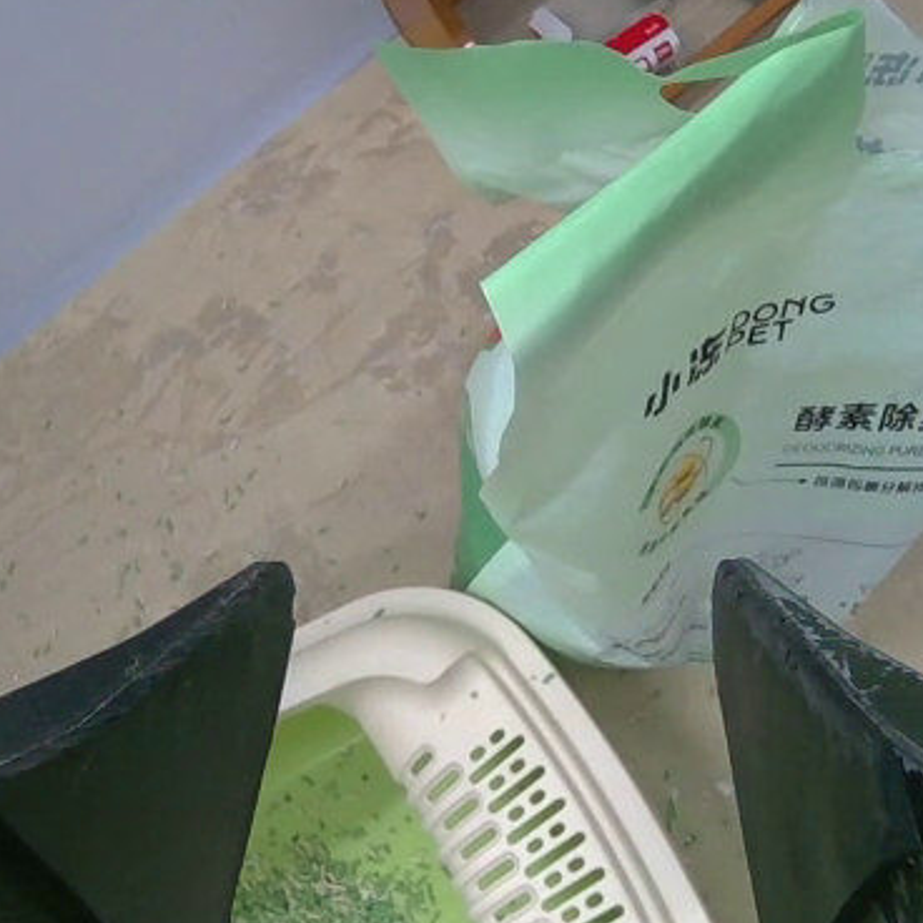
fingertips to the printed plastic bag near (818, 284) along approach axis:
11.6 centimeters
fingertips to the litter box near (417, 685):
23.7 centimeters
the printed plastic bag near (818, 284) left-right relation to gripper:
Right
